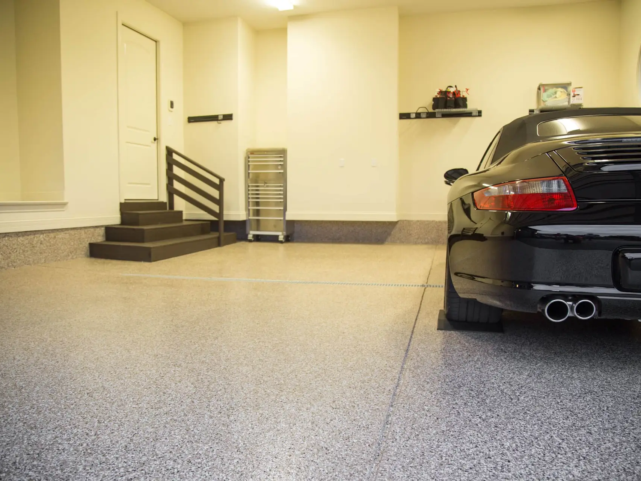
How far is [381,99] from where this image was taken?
6.14m

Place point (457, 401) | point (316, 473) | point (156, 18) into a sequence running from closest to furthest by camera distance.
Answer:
point (316, 473) → point (457, 401) → point (156, 18)

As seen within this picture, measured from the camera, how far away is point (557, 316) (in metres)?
1.34

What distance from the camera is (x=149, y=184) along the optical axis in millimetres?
5949

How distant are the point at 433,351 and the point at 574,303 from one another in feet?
1.92

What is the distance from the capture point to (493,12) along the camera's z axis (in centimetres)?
622

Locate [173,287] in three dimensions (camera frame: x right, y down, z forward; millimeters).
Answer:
(-1095, 350, 3119)

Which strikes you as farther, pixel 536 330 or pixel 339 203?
pixel 339 203

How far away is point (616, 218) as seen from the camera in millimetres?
1269

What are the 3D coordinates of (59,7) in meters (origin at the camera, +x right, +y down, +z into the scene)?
(-2.77, -2.47, 4.45)

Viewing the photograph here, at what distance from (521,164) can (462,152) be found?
5346 millimetres

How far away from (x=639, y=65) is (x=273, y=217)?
5408 millimetres

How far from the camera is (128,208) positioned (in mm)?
5316

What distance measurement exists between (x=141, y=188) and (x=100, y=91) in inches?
52.0

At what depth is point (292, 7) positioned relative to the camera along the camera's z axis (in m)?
6.07

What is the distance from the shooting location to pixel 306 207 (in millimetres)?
6567

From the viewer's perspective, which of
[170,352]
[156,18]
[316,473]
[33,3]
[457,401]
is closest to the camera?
[316,473]

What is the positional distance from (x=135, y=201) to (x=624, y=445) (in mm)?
5678

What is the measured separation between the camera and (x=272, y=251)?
17.9ft

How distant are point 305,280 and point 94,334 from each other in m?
1.74

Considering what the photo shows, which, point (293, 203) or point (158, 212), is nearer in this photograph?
point (158, 212)

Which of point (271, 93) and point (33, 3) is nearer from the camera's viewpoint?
point (33, 3)

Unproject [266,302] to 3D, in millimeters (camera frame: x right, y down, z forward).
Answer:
(-340, 390, 2652)
